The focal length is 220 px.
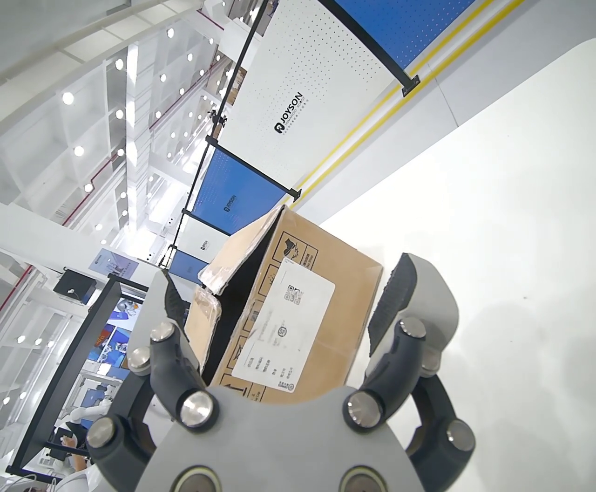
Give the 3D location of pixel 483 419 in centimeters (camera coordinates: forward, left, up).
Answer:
(15.2, -13.9, -12.7)

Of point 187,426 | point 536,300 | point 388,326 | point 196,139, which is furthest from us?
point 196,139

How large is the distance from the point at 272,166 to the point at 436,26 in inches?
59.30

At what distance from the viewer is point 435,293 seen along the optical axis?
78 mm

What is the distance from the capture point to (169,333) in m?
0.074

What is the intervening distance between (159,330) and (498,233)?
0.876 feet

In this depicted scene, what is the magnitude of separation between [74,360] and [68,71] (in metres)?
3.928

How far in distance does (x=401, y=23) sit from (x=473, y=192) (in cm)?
184.2

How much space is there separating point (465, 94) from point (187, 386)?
1.642m

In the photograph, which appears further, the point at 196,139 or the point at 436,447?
the point at 196,139

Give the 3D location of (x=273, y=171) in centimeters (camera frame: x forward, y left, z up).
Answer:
(204.3, 18.6, 66.2)

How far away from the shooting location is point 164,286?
0.325ft

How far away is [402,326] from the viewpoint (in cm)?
7.0

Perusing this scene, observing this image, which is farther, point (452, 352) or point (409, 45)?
point (409, 45)

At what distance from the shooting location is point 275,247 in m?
0.239

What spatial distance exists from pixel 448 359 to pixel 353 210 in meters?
0.286

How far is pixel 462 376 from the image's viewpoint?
17.7cm

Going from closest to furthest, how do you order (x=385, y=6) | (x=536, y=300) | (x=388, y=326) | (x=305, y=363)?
(x=388, y=326) → (x=536, y=300) → (x=305, y=363) → (x=385, y=6)

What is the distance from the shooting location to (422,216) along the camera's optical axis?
28.2 centimetres

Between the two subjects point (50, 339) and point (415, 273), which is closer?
point (415, 273)

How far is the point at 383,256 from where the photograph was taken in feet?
1.020

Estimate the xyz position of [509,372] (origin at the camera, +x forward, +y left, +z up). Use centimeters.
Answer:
(15.2, -15.7, -9.2)

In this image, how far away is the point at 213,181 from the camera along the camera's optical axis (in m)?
2.159
